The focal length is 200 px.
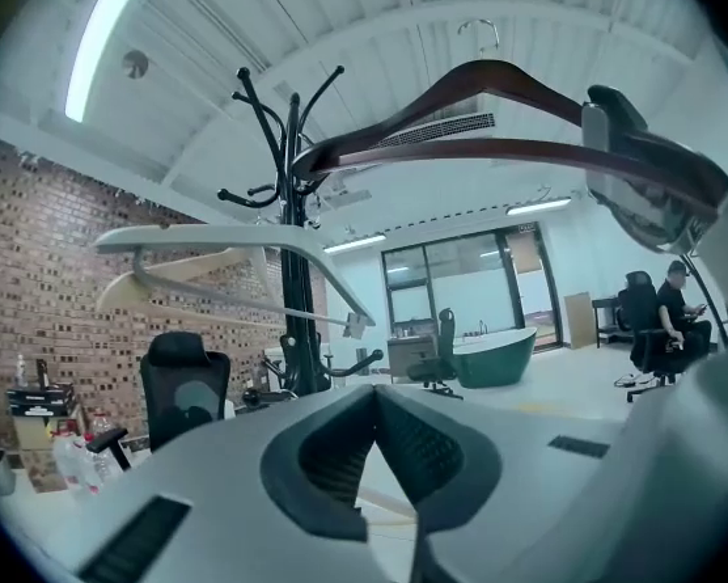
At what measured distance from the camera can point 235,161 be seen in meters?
2.114

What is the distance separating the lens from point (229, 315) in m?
2.816

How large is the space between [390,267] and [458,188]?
264.6 cm

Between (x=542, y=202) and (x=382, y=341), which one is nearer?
(x=542, y=202)

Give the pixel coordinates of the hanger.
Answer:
(479, 77)

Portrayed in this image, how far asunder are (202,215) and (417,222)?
14.014 ft

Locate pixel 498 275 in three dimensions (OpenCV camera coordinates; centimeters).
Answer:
(326.3, -36.9, 427.2)

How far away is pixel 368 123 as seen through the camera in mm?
1896

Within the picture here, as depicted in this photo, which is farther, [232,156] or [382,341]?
[382,341]

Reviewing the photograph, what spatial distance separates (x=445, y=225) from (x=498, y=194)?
1432mm

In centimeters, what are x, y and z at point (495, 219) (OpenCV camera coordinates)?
(325.5, -178.2, 420.6)

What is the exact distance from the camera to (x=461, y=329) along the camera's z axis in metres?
4.459

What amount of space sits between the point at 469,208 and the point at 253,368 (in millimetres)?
5356

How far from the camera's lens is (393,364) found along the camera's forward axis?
12.676ft

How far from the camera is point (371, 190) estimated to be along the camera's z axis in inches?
101.85

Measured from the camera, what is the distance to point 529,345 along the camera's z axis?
8.454ft

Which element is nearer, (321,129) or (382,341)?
(321,129)

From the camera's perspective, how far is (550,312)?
3.670 m
